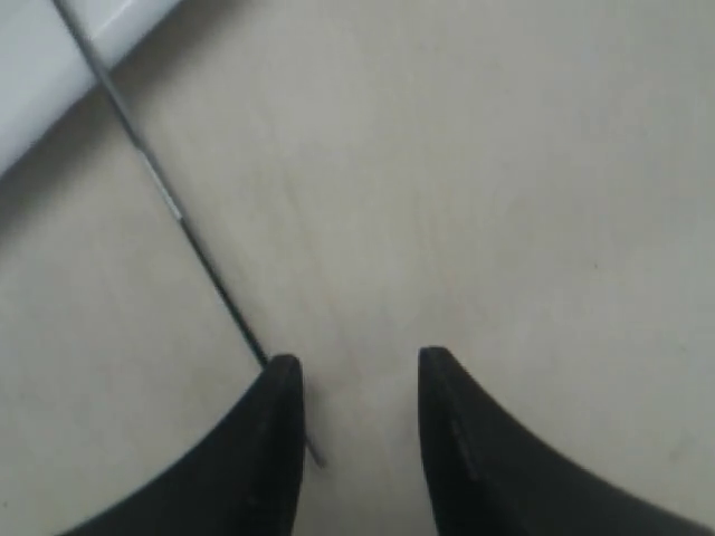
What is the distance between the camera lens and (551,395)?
0.535 ft

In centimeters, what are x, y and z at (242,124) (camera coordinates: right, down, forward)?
(-2.5, -2.7, 12.4)

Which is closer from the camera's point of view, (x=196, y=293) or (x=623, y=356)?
(x=196, y=293)

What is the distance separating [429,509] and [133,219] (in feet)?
0.378

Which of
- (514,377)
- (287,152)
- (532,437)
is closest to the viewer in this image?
(532,437)

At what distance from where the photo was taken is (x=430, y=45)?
0.430ft

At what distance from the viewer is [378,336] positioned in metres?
0.144

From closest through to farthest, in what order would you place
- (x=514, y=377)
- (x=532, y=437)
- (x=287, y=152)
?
(x=532, y=437), (x=287, y=152), (x=514, y=377)

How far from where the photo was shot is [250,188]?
0.418 ft

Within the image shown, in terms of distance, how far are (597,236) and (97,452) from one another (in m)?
0.141

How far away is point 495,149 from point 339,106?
1.67 inches

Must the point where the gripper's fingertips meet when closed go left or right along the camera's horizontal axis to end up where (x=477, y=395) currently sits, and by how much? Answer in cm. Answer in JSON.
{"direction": "right", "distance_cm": 1.9}

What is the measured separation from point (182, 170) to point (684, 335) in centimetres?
15.4

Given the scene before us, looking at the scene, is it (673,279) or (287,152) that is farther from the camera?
(673,279)

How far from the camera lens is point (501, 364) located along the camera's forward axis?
6.15 inches

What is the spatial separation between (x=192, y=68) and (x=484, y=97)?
69mm

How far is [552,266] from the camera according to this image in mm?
154

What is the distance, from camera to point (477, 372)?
6.10 inches

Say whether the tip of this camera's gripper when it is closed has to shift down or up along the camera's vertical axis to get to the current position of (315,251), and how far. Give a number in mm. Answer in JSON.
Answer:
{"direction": "up", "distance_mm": 32}

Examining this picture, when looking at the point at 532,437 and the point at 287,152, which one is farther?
the point at 287,152

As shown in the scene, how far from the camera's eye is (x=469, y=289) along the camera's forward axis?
14.8 cm

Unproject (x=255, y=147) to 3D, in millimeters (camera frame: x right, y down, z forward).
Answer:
(-23, -22, 126)

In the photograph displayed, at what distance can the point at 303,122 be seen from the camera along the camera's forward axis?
0.127m

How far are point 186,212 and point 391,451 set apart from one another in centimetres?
8.6

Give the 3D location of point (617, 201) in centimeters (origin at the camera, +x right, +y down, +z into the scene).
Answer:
(7.3, -1.2, 15.4)

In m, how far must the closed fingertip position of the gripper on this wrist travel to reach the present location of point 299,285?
0.032

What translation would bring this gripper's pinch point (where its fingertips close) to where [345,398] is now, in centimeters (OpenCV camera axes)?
(-0.4, 0.7, 2.6)
